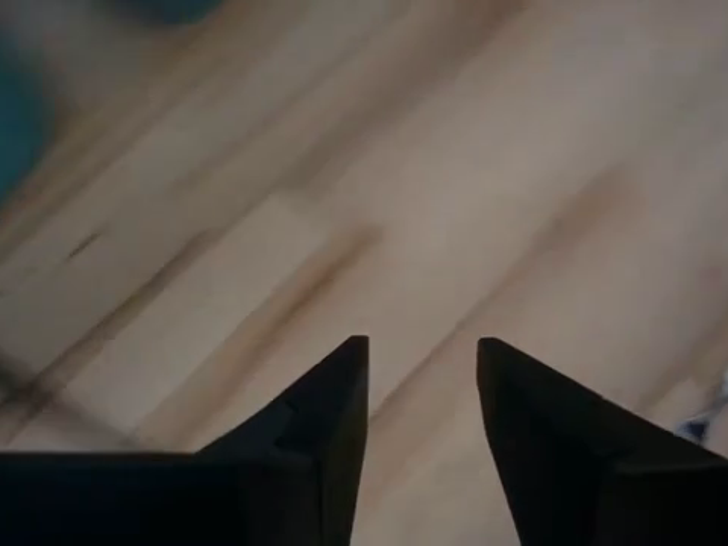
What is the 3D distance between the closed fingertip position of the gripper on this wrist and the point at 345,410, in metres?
0.040

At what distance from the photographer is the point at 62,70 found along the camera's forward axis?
27.4 centimetres

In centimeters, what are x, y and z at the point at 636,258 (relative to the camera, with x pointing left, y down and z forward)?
(-18.2, -1.0, 31.9)

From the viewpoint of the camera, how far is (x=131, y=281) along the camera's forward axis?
27.9 centimetres

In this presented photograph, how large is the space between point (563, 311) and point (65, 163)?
1.007ft

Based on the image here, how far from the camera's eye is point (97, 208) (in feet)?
0.907

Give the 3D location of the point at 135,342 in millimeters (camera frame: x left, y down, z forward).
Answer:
(128, 39, 280)

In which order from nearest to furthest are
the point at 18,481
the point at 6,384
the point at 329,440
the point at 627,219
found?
the point at 18,481 < the point at 329,440 < the point at 6,384 < the point at 627,219

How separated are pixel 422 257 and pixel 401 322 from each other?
4.2 centimetres

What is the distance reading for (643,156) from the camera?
0.318 meters

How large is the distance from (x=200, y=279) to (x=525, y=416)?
0.786ft

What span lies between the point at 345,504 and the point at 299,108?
0.831ft

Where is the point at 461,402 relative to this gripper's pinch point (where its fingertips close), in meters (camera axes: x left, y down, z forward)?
(-0.047, 0.061, 0.196)

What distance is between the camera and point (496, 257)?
306 mm

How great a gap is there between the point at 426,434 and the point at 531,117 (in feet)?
0.691

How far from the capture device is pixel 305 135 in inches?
11.44

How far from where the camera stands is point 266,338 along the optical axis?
0.289m

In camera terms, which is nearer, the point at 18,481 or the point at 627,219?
the point at 18,481

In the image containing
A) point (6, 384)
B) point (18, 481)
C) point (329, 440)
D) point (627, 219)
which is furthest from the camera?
point (627, 219)

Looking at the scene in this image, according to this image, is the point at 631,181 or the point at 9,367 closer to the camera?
the point at 9,367

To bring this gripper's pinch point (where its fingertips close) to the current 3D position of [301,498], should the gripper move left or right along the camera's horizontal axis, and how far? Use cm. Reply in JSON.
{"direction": "left", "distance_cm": 2.1}

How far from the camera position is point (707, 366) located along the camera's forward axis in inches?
12.84

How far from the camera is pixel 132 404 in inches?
11.03

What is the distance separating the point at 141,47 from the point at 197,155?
66mm

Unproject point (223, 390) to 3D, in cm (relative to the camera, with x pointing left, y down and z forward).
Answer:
(8.1, 6.8, 28.6)

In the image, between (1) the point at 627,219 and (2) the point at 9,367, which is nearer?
(2) the point at 9,367

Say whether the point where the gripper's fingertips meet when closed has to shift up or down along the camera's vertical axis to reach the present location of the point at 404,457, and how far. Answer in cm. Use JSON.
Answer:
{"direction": "down", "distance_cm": 9.4}
